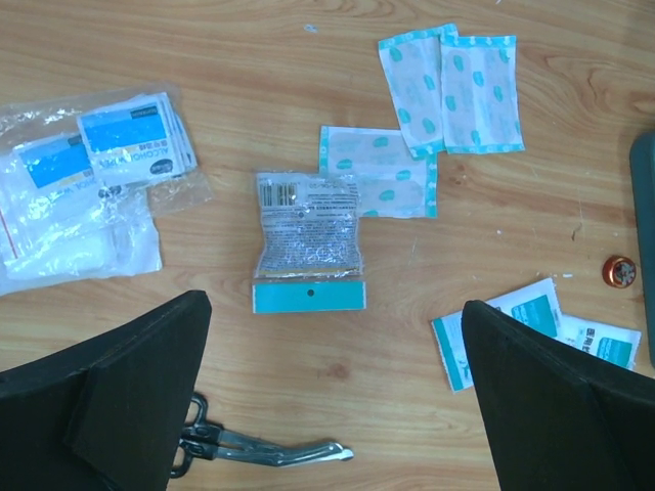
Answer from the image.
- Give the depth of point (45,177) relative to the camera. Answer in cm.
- Roughly 27.1 centimetres.
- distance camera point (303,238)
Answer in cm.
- The camera is 30.1 centimetres from point (303,238).
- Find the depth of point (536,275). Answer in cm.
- Depth: 34.5 centimetres.
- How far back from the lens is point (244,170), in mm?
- It's 309 millimetres away.
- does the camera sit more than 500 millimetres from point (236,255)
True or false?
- False.
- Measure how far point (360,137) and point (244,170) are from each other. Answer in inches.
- Just about 3.4 inches.
